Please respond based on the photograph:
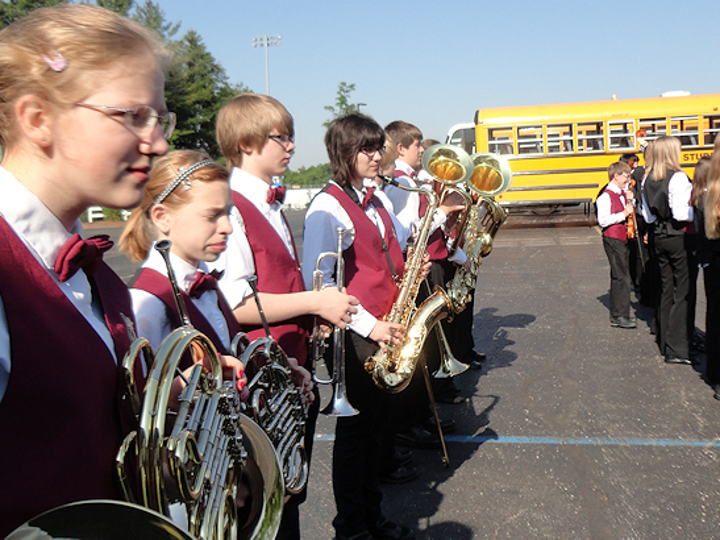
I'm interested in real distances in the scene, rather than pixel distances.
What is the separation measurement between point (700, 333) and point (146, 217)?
6273 millimetres

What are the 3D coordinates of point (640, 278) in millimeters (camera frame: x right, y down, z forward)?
(3875, 118, 8113)

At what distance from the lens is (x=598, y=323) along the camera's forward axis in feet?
22.9

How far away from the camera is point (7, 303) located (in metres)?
0.90

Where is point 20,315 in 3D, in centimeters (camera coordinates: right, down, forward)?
(-52, 7, 91)

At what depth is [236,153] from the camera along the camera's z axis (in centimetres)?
248

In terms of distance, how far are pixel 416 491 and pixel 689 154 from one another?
50.3 ft

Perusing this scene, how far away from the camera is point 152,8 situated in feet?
136

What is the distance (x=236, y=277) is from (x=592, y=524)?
2243 millimetres

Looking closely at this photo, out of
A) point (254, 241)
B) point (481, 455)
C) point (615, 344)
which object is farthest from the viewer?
point (615, 344)

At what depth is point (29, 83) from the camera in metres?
1.02

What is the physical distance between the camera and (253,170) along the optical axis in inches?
96.1

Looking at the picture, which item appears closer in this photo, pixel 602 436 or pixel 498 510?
pixel 498 510

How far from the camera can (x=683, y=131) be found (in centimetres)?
1568

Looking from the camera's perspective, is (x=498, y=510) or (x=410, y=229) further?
(x=410, y=229)

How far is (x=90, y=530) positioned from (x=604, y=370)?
17.3ft

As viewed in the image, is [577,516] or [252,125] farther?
[577,516]

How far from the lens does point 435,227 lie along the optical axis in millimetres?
4286

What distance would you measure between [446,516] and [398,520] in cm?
27

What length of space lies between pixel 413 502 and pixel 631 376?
110 inches

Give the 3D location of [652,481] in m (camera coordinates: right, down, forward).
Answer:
(1.69, 1.22, 3.39)

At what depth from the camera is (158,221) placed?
1.83 metres

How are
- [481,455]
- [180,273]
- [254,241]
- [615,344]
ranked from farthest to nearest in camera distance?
[615,344] > [481,455] > [254,241] > [180,273]
